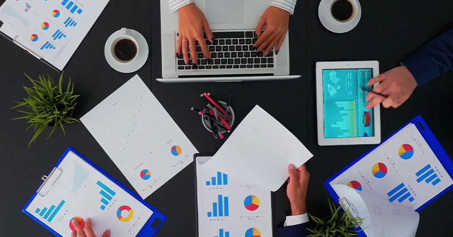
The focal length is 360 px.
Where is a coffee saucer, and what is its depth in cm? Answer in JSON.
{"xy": [136, 61], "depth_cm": 101.5}
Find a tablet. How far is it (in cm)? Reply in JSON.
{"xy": [346, 104], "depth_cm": 102.1}
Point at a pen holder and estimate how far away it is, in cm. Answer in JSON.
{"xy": [221, 123], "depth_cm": 99.3}
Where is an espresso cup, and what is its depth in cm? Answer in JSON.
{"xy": [124, 47], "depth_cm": 101.8}
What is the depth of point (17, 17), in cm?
101.0
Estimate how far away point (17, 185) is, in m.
1.03
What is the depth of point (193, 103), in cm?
102.8
